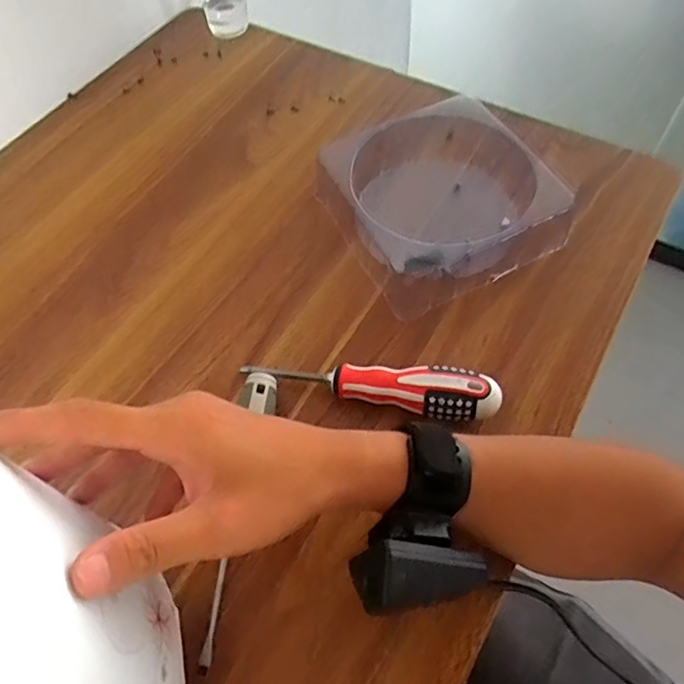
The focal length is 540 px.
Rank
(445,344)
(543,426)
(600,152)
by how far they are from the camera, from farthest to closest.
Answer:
1. (600,152)
2. (445,344)
3. (543,426)

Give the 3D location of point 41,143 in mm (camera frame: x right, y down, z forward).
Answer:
(-313, -206, 565)

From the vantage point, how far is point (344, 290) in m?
0.455

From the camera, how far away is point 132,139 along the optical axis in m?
0.563

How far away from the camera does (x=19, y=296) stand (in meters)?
0.466

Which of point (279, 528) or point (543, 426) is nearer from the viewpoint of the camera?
point (279, 528)

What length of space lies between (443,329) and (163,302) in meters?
0.235

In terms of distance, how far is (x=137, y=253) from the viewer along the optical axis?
0.483m

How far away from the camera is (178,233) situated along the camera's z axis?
1.624 ft

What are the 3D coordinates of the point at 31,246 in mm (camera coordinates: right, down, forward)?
(-282, -87, 495)

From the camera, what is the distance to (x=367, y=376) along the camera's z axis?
386 mm

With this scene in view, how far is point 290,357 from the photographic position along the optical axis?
431mm

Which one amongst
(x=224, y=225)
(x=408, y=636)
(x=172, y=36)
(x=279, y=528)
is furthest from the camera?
(x=172, y=36)

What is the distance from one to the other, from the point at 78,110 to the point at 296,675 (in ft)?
1.935

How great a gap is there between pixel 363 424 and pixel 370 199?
22.6cm

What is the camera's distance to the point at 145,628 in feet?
0.812

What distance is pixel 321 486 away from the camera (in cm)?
25.0

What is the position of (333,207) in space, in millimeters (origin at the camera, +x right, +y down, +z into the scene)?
(-8, -124, 504)

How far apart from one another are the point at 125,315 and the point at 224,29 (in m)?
0.435

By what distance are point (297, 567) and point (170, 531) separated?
146 mm

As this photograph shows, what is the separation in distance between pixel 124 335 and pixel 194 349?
0.195ft

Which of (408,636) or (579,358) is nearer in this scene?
(408,636)

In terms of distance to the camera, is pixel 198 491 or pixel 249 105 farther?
pixel 249 105
